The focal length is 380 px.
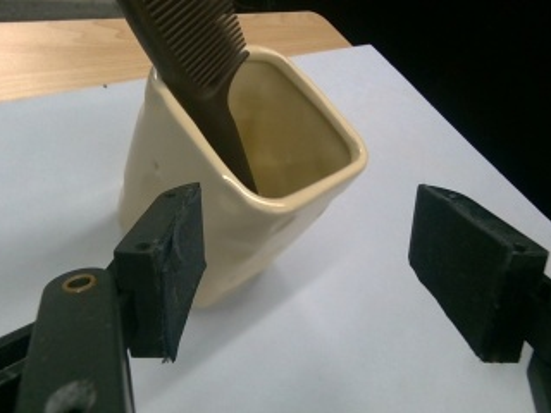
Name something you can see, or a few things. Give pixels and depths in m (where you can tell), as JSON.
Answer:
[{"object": "cup", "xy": [207, 210]}, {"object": "comb", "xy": [191, 59], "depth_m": 0.140}]

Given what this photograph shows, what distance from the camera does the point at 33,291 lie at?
0.595 ft

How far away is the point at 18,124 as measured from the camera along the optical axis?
22.8 centimetres

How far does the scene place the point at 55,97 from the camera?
0.827ft

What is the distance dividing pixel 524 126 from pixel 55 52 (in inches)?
38.56

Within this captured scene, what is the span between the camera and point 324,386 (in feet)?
0.725

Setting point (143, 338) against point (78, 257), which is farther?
point (78, 257)

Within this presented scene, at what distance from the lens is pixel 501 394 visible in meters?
0.278

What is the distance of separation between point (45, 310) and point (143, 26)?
0.097 metres

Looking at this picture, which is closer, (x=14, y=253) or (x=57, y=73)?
(x=14, y=253)

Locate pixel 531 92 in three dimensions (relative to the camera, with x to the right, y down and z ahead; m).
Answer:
(0.598, -0.268, 0.877)

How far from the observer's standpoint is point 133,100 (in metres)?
0.281

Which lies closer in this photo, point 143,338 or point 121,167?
point 143,338

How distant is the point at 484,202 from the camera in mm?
429

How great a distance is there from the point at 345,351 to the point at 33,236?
0.640 ft

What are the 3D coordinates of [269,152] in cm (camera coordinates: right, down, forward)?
(-0.4, -3.2, 21.8)

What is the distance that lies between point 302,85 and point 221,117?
48 mm

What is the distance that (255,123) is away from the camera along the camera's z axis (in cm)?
21.5
